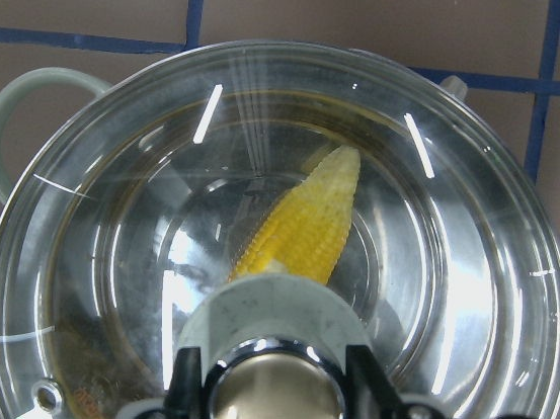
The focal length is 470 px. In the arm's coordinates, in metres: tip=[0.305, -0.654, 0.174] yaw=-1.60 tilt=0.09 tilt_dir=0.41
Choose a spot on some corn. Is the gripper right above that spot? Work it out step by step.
Corn: at (300, 240)
Where the gripper would land: (273, 375)
Gap right in the image ≈ 0.016 m
Gap up in the image ≈ 0.038 m
Image right, in the arm's axes = (cos(yaw), sin(yaw)) = (cos(-1.60), sin(-1.60)) = (-0.029, -1.000)
Image up, in the arm's axes = (-sin(yaw), cos(yaw)) = (1.000, -0.029)
Move = gap right × image right + gap up × image up = 0.016 × (-0.029, -1.000) + 0.038 × (1.000, -0.029) = (0.038, -0.017) m
Target = tip + move = (0.305, -0.654) + (0.038, -0.017) = (0.343, -0.671) m
Length of the move = √(0.038² + (-0.017)²) = 0.042 m
Lined up (within 0.02 m)? 0.042 ≥ 0.02, so no
